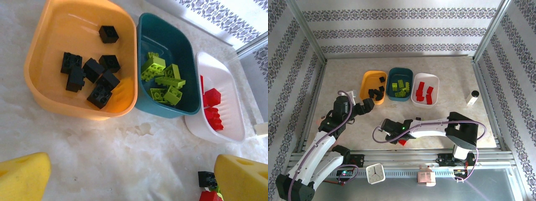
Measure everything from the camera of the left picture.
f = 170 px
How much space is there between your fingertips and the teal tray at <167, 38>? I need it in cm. Around 41.9 cm.
